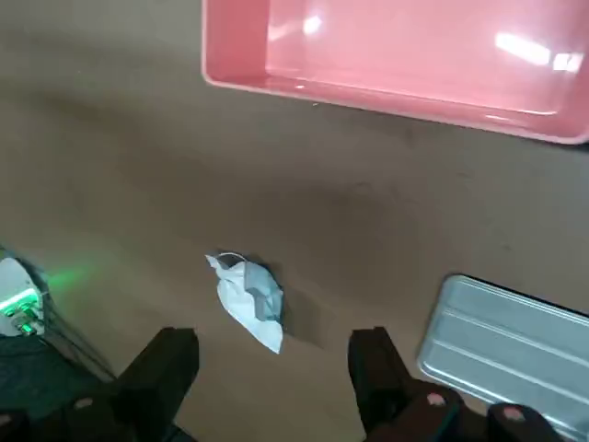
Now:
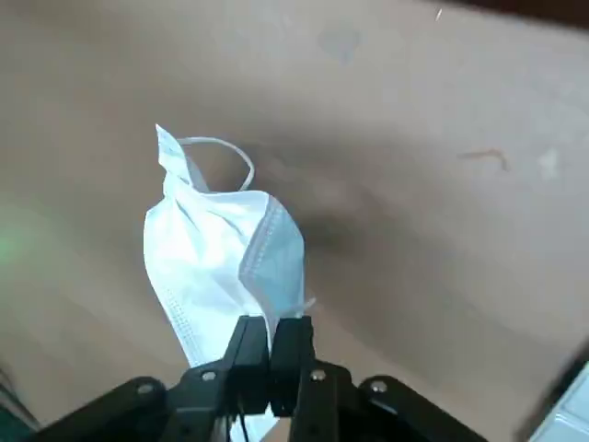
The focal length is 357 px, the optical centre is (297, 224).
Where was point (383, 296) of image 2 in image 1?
[323, 277]
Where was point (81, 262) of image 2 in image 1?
[142, 276]
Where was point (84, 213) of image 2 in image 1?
[139, 243]
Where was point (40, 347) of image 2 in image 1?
[125, 337]
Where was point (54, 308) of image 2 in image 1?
[130, 308]
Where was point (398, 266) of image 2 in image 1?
[327, 257]
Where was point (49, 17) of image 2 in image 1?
[102, 123]
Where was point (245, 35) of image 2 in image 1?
[215, 127]
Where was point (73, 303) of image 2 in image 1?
[141, 304]
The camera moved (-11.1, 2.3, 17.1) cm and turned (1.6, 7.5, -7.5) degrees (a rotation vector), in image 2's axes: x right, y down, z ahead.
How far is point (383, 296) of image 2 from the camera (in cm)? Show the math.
Match in image 1: (323, 277)
Lens distortion: small
Without the rotation = (323, 277) rotated by (-1.6, -7.5, 7.5) degrees = (269, 287)
Shift in x = 269 - 383 = -114 px
Pixels from centre = 269 - 297 = -28 px
Depth = (focal length * move right - pixels from centre * move ahead) / shift = (357 * (-11.1) - (-28) * 17.1) / (-114) = (-3962.7 - (-478.8)) / (-114) = -3483.9 / (-114) = 30.6 cm
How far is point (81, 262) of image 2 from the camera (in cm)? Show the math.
Match in image 1: (142, 276)
Lens distortion: small
Without the rotation = (142, 276) rotated by (-1.6, -7.5, 7.5) degrees = (75, 265)
Shift in x = 75 - 81 = -6 px, too small to triangulate
Depth ≈ 45.1 cm
